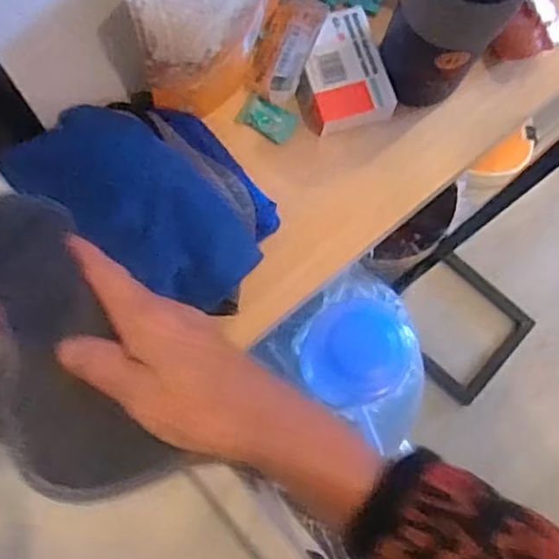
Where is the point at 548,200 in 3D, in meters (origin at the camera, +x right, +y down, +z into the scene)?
(0.442, -0.131, 1.112)

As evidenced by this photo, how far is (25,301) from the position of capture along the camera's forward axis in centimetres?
29.8

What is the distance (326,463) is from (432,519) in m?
0.045

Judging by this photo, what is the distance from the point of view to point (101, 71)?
1.402ft

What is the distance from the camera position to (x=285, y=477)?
0.895 ft

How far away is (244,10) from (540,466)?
90.8 cm

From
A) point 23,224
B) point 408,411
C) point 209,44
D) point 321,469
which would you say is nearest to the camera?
point 321,469

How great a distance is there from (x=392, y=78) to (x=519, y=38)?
4.01 inches

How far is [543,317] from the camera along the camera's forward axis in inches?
43.65

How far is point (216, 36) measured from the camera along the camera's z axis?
425 millimetres

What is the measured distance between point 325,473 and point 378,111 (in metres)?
0.311

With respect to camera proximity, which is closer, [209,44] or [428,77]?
[209,44]

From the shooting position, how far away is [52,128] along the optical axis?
0.425m

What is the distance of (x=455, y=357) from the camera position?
3.524 feet

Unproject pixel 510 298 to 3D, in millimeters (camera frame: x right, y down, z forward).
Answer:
(383, 32, 1122)

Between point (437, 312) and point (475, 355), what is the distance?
8.9 cm

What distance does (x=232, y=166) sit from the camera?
47.8cm

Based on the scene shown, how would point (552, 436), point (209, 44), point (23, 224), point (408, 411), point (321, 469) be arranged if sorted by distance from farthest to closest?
point (552, 436) > point (408, 411) > point (209, 44) > point (23, 224) > point (321, 469)

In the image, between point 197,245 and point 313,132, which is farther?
point 313,132

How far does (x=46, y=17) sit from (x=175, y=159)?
12.1 centimetres

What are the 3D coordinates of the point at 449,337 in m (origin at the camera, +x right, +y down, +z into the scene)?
(0.272, 0.092, 1.080)

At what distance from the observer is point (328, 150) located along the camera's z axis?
509 millimetres

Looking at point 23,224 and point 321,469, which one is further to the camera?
point 23,224
